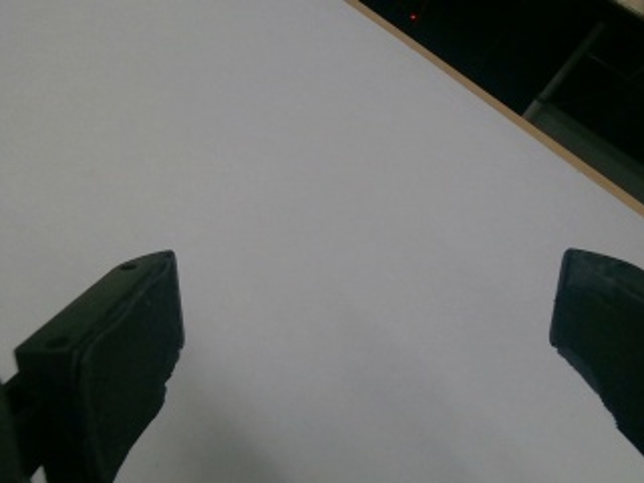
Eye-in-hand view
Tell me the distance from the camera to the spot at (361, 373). around 16.1 cm
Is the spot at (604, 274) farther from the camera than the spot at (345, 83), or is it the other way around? the spot at (345, 83)
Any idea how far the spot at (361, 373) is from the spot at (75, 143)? around 15.0 cm
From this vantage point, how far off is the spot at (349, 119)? around 28.9 cm
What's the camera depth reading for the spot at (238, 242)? around 18.2 cm
